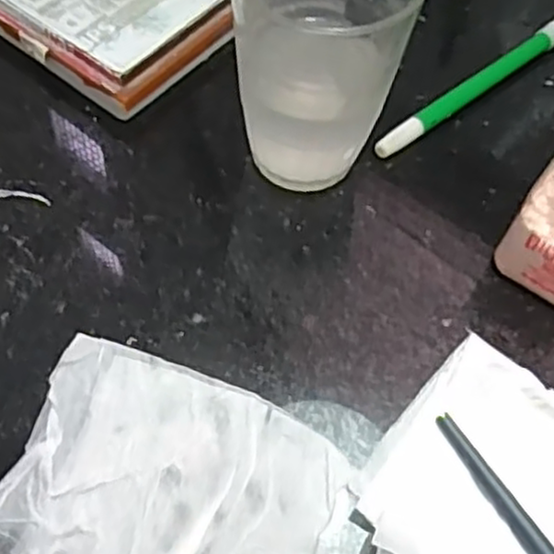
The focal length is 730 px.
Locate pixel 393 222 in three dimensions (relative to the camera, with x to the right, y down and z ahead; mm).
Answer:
(48, -23, 310)

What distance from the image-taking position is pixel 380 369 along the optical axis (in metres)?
0.275

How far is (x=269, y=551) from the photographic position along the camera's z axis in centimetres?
23.6

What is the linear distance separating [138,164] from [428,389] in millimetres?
155

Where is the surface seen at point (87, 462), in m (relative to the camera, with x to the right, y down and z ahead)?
(-0.065, 0.064, 0.247)

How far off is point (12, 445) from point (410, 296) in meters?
0.159

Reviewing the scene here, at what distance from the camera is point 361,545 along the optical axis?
239mm

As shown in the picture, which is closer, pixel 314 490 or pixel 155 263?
pixel 314 490

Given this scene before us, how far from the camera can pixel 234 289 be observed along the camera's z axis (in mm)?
288

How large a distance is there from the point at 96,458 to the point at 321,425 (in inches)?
3.14

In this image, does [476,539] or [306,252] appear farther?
[306,252]

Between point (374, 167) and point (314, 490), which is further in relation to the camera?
point (374, 167)

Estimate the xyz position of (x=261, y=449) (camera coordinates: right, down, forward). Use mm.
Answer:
(-6, 60, 255)

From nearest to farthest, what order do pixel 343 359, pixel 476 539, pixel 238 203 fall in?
1. pixel 476 539
2. pixel 343 359
3. pixel 238 203

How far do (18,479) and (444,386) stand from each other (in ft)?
0.496

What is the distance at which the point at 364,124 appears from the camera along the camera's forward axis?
290mm

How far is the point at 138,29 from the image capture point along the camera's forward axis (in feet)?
1.086

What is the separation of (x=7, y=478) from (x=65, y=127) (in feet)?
0.527

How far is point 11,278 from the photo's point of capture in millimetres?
283

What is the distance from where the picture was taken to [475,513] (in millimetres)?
244

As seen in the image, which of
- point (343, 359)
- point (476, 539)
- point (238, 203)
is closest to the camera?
point (476, 539)

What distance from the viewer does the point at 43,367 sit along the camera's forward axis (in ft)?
0.866

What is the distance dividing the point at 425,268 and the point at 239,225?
3.05 inches
